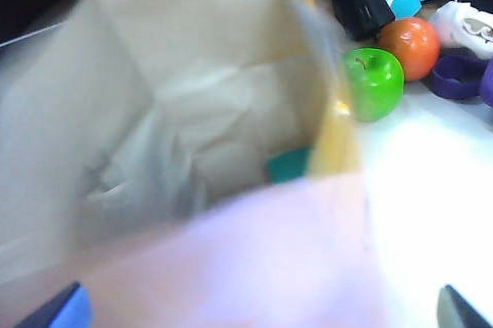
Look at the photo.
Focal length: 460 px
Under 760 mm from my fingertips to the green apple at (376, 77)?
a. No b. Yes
b

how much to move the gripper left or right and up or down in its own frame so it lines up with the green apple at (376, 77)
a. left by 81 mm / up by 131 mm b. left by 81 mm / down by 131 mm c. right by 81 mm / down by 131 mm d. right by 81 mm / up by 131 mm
c

